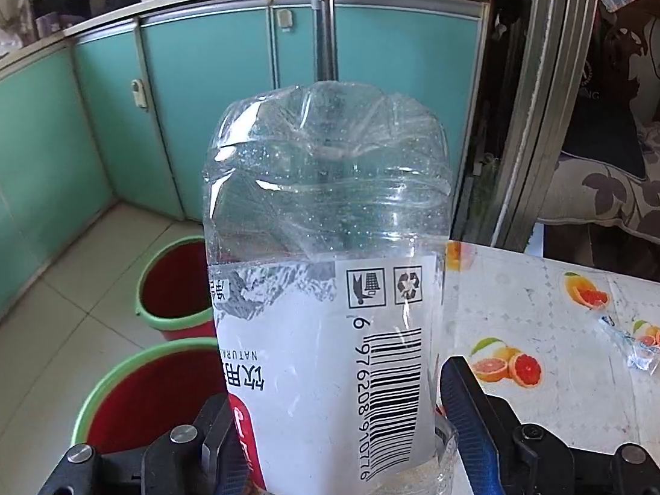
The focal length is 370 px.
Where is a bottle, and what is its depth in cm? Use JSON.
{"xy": [330, 180], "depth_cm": 7.5}
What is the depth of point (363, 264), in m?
0.07
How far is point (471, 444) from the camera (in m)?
0.08
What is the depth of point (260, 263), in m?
0.07
